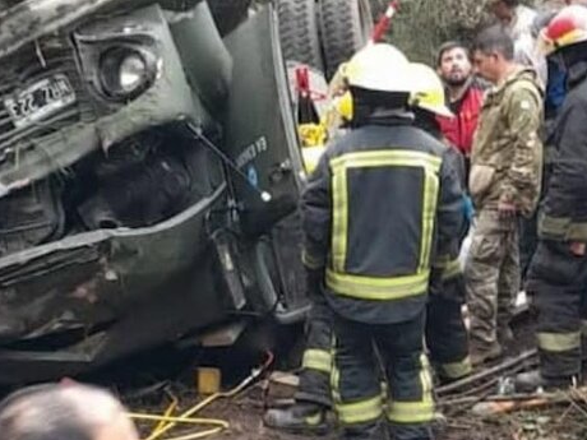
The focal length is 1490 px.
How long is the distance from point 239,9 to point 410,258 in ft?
5.11

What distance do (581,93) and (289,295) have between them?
52.3 inches

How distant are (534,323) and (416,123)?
167 centimetres

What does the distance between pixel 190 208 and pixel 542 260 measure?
1453mm

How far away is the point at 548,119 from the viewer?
249 inches

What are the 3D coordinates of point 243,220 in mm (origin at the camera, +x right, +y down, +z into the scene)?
(-183, 0, 5403)

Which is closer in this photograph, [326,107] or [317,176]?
[317,176]

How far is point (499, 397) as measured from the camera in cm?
567

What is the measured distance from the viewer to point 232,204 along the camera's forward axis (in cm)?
540

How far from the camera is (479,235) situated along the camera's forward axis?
625 cm

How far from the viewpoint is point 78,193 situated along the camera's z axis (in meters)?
5.32

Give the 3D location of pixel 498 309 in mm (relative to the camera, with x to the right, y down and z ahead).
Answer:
(889, 388, 6468)

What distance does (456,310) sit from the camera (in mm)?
5722

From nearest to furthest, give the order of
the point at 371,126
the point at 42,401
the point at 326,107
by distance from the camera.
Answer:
the point at 42,401
the point at 371,126
the point at 326,107

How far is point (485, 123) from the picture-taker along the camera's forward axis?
620cm

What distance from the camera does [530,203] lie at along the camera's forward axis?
6.04 metres

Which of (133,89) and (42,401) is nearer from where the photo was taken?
(42,401)

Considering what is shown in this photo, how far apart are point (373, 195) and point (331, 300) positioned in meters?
0.41

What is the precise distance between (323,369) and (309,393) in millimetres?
105

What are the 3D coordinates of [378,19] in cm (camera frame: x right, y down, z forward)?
(58, -137, 1025)

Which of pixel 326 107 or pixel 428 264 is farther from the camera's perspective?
pixel 326 107

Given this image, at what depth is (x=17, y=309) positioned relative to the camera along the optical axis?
5.06 meters

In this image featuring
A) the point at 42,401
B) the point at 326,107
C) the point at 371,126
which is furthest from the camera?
the point at 326,107
